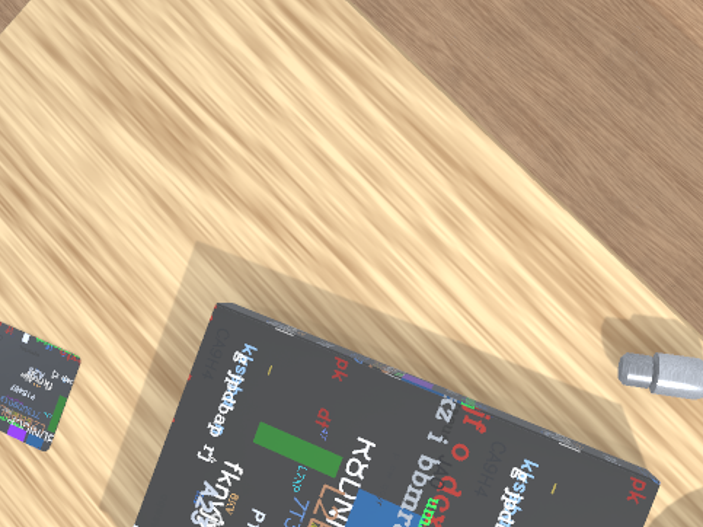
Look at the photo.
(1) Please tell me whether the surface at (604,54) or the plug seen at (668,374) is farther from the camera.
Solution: The surface at (604,54) is further.
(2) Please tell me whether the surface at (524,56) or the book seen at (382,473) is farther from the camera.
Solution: The surface at (524,56) is further.
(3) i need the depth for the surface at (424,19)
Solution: That's 97.9 centimetres.
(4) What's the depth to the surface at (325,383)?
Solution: About 33.2 centimetres from the camera.
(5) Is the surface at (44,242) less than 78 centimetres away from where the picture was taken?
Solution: Yes
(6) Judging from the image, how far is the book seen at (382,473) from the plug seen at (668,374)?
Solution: 12.9 centimetres
